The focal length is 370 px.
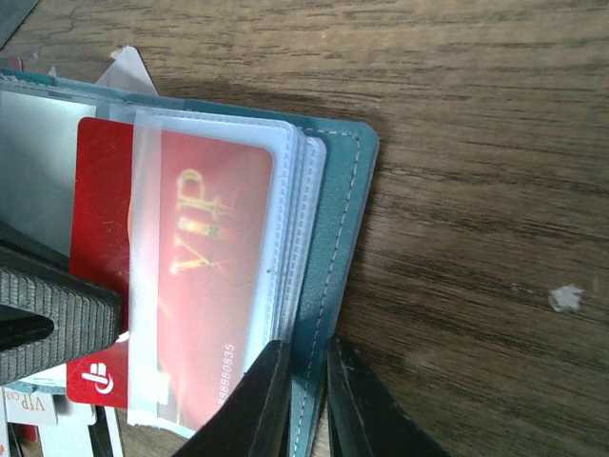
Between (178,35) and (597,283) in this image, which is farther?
(178,35)

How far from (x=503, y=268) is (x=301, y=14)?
78 mm

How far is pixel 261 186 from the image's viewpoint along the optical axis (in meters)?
0.088

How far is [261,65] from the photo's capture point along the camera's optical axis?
0.326 feet

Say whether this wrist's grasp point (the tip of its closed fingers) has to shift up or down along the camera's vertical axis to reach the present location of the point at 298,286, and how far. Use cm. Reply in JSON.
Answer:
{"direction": "up", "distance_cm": 2.0}

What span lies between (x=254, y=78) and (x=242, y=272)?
0.052m

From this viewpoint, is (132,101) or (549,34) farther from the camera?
(132,101)

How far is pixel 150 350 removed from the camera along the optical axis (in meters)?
0.106

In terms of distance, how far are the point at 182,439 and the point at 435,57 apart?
5.44 inches

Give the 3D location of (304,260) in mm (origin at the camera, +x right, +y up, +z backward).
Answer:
(0, -8, -91)

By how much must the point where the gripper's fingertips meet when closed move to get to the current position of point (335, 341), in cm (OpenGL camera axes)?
(0.6, 0.7, 0.6)

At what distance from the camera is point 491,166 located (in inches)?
3.08

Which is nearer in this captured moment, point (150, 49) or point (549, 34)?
point (549, 34)

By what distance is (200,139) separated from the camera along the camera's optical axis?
9.1cm

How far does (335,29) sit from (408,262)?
0.059 meters

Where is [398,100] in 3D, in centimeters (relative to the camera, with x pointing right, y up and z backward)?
(2.2, 2.9, -8.5)

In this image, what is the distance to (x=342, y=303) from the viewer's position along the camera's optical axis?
9.6 cm

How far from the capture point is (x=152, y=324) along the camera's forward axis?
104mm

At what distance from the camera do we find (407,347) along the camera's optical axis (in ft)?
0.294

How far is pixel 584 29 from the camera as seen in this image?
6.9cm

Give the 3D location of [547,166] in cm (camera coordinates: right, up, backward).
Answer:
(4.9, 1.3, -7.4)

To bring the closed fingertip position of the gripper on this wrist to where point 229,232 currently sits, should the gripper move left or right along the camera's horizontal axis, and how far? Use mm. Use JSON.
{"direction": "left", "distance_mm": 20}

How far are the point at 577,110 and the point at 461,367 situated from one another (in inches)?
2.30

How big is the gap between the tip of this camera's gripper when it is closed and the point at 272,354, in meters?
0.016

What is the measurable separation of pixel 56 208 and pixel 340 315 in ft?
0.304
